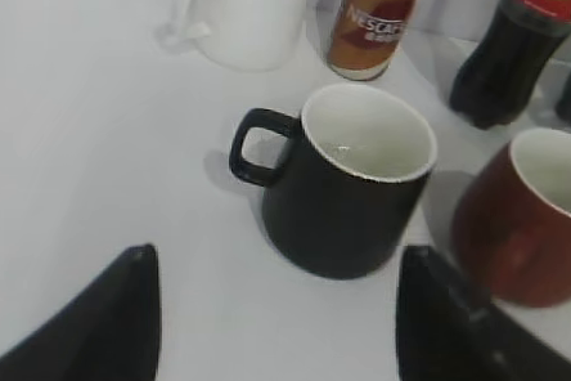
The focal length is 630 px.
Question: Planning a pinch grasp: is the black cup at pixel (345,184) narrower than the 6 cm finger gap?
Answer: no

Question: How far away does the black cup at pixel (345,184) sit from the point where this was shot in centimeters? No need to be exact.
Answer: 33

